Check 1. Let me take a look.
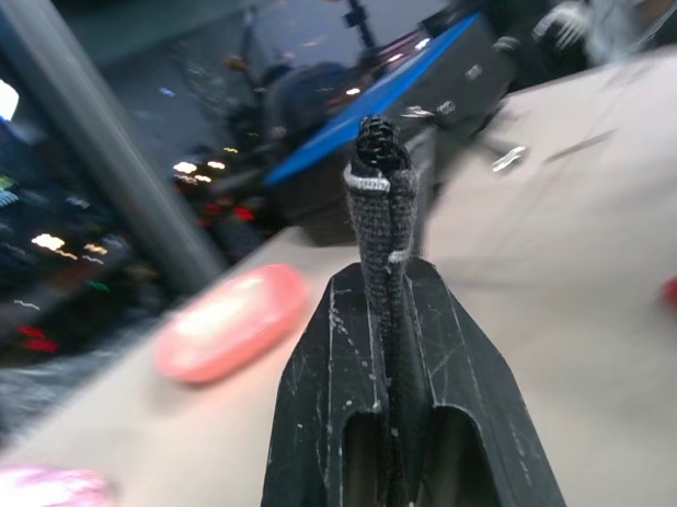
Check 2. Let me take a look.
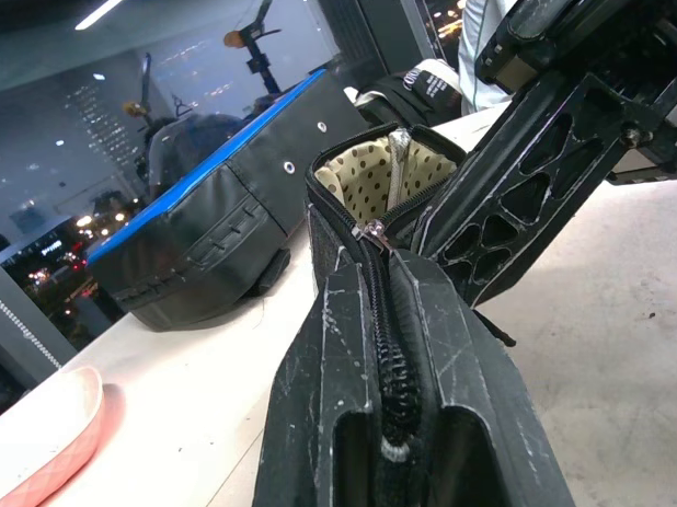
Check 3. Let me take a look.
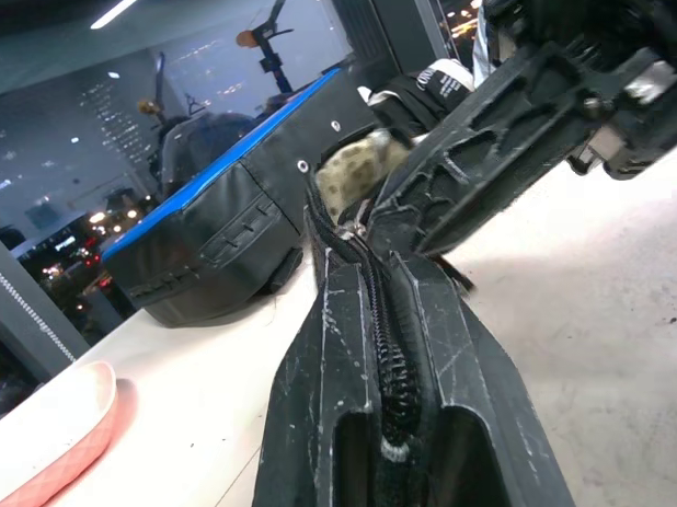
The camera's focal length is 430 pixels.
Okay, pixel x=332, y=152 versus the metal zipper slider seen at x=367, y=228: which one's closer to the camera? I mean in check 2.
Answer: The metal zipper slider seen at x=367, y=228.
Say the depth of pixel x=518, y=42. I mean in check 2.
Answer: 0.096 metres.
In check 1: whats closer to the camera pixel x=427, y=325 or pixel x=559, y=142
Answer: Pixel x=427, y=325.
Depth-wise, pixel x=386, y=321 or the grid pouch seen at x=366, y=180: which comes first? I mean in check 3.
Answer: Pixel x=386, y=321.
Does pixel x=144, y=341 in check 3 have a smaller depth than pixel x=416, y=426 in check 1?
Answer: No.
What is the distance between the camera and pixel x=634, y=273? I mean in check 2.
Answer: 0.207 metres.
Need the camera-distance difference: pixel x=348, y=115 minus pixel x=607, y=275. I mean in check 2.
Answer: 0.339 metres.
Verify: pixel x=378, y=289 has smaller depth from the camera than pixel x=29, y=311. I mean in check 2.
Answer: Yes.
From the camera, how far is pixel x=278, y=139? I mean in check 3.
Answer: 0.428 metres.
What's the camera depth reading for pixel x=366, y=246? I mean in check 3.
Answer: 0.104 metres.
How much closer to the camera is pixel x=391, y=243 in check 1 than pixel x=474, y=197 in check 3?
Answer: 0.031 metres.
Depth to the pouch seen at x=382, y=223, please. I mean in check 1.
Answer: 0.071 metres.
